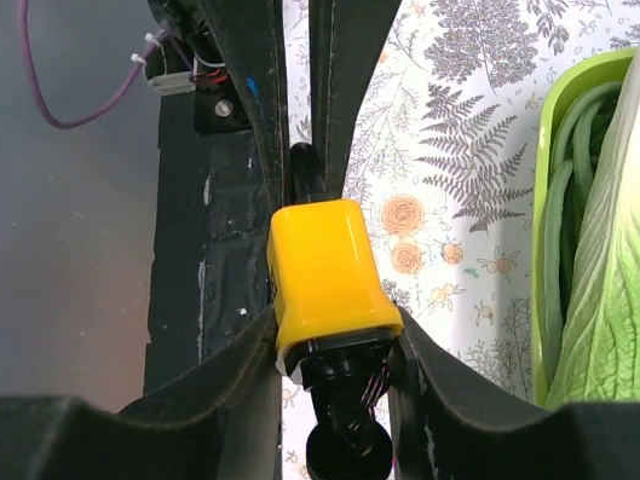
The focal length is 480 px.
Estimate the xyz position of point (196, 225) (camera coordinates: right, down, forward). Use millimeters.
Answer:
(-121, -14, 474)

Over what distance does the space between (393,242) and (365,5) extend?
1.082 ft

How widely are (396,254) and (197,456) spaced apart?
0.372 metres

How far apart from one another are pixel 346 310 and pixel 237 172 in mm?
401

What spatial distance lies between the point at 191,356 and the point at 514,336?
28.2cm

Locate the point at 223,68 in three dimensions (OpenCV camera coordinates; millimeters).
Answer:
(-101, -180, 509)

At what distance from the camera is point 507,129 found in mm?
429

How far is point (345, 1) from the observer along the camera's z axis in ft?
0.331

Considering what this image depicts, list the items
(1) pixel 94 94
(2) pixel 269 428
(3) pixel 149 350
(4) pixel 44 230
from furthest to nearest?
(1) pixel 94 94 > (4) pixel 44 230 > (3) pixel 149 350 > (2) pixel 269 428

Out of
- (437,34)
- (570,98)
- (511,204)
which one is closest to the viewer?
(570,98)

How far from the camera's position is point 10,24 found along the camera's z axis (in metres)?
0.624

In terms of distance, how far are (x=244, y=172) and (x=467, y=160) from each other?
21.6cm

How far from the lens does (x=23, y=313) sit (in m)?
0.493

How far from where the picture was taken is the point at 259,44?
10.6 cm

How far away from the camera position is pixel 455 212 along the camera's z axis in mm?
418

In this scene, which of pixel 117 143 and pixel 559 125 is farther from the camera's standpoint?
pixel 117 143

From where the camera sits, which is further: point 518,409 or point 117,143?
point 117,143

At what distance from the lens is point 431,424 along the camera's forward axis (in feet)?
0.245

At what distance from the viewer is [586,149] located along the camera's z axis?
12.98 inches

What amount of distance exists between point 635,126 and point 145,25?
52.3 cm

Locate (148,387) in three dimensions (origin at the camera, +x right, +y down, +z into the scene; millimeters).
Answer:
(-157, 135, 436)

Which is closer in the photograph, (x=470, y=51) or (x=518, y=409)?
(x=518, y=409)

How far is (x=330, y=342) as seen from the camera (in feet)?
0.330
